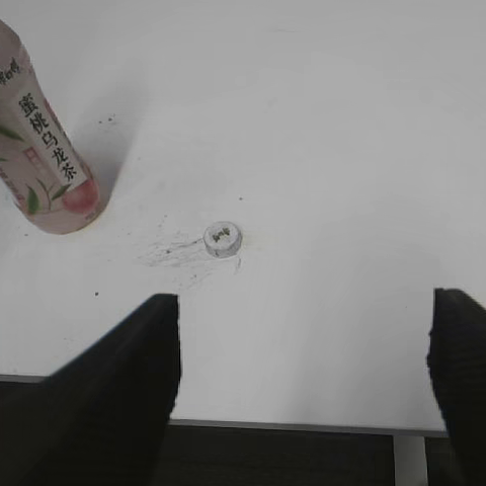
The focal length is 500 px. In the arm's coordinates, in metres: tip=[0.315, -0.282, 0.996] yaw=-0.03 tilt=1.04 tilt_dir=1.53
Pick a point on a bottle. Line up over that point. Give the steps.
Bottle: at (31, 154)
Where the gripper would land: (296, 481)
Offset right in the image ≈ -0.187 m
Offset up in the image ≈ 0.200 m
Image right, in the arm's axes = (cos(yaw), sin(yaw)) = (cos(-0.03), sin(-0.03)) = (1.000, -0.030)
Image up, in the arm's axes = (-sin(yaw), cos(yaw)) = (0.030, 1.000)
Move = offset right * image right + offset up * image up = -0.187 * (1.000, -0.030) + 0.200 * (0.030, 1.000) = (-0.181, 0.206) m
Target = tip + move = (0.315, -0.282) + (-0.181, 0.206) = (0.134, -0.076) m
Distance to move = sqrt((-0.181)^2 + 0.206^2) = 0.274 m
Lined up before the move (within 0.02 m)? 0.274 >= 0.02, so no
